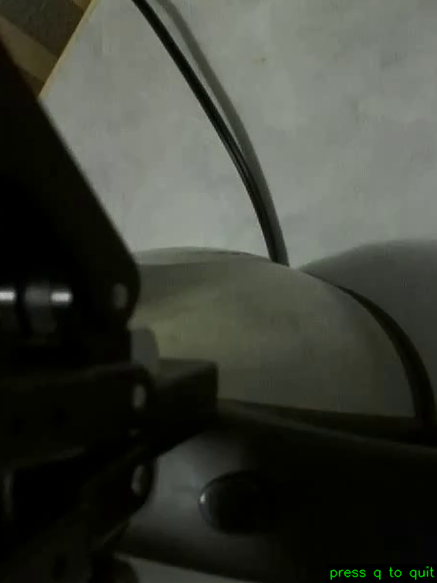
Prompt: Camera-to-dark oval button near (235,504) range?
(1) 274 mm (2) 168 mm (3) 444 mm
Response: (2) 168 mm

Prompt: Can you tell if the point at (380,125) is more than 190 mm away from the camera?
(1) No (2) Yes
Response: (2) Yes

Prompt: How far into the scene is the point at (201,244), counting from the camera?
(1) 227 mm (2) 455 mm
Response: (2) 455 mm

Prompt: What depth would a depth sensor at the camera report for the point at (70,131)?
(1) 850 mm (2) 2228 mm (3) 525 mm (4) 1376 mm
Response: (3) 525 mm

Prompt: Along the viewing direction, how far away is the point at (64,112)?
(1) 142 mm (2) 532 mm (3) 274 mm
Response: (2) 532 mm

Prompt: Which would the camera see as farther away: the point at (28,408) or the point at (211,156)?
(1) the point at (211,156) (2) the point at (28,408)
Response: (1) the point at (211,156)

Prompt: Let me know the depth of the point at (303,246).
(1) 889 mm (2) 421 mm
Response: (2) 421 mm

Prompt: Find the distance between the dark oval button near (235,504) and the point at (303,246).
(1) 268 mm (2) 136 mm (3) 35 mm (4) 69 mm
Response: (1) 268 mm

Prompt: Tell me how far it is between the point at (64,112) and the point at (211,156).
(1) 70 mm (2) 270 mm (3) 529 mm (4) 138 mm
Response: (4) 138 mm

